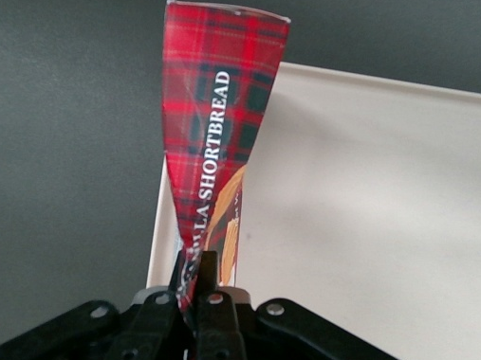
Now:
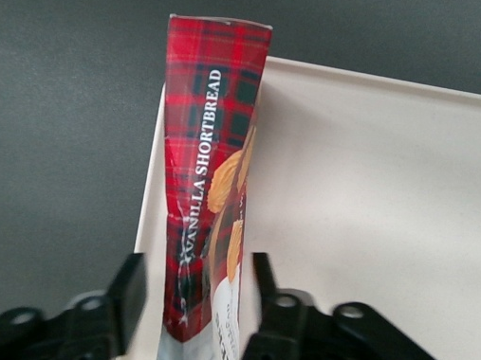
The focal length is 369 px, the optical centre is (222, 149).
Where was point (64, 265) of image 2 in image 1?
[90, 251]
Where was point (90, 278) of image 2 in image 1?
[113, 262]
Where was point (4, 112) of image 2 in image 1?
[28, 115]
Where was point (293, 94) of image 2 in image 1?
[291, 93]
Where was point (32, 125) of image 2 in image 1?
[55, 127]
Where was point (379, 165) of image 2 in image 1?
[368, 155]
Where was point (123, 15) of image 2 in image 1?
[134, 23]
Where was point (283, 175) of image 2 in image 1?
[283, 166]
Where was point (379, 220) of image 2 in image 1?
[368, 203]
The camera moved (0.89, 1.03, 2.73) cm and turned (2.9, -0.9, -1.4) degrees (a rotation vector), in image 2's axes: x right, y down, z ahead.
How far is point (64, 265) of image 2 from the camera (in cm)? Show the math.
Match in image 1: (90, 251)
Lens distortion: small
Corrected for the turn = (90, 251) rotated by (-2.9, 0.9, 1.4) degrees = (92, 268)
Parallax in x = 92 - 64 = 28 px
Pixels from centre = 92 - 222 = -130 px
Depth = (focal length * move right - pixels from centre * move ahead) / parallax = (369 * 0.89 - (-130) * 2.73) / 28 = (328.41 - (-354.9)) / 28 = 683.31 / 28 = 24.4 cm
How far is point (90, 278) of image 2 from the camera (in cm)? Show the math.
Match in image 1: (113, 262)
Lens distortion: small
Corrected for the turn = (113, 262) rotated by (-2.9, 0.9, 1.4) degrees = (115, 280)
Parallax in x = 115 - 90 = 25 px
Pixels from centre = 115 - 222 = -107 px
Depth = (focal length * move right - pixels from centre * move ahead) / parallax = (369 * 0.89 - (-107) * 2.73) / 25 = (328.41 - (-292.11)) / 25 = 620.52 / 25 = 24.8 cm
